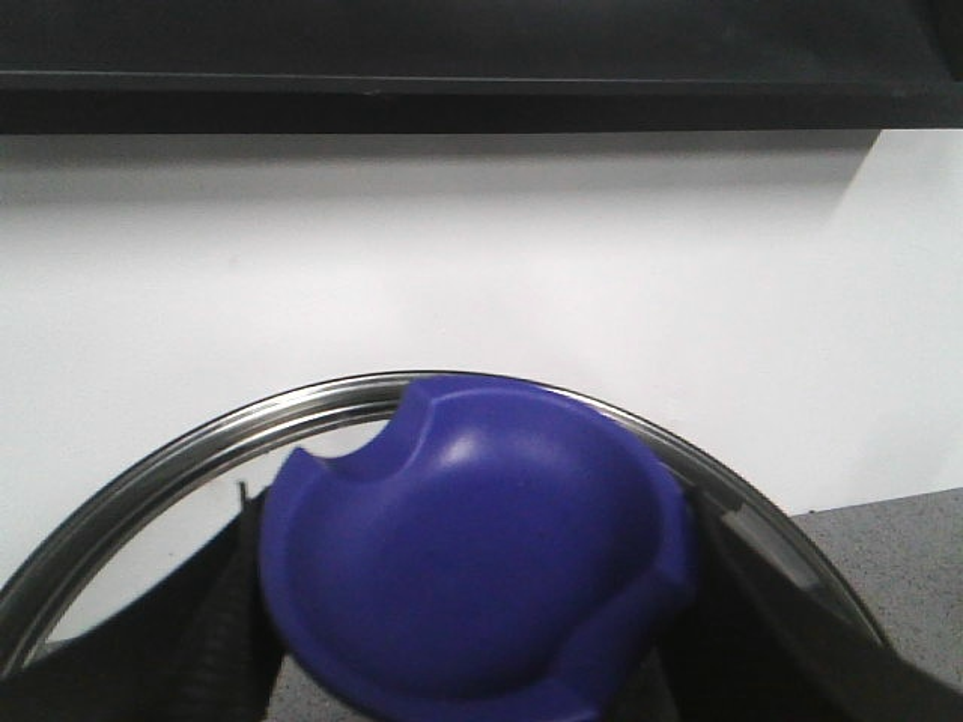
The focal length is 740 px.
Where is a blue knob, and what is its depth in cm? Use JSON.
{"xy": [479, 567], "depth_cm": 10.4}
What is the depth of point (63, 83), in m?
0.253
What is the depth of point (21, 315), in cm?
34.6
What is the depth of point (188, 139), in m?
0.335
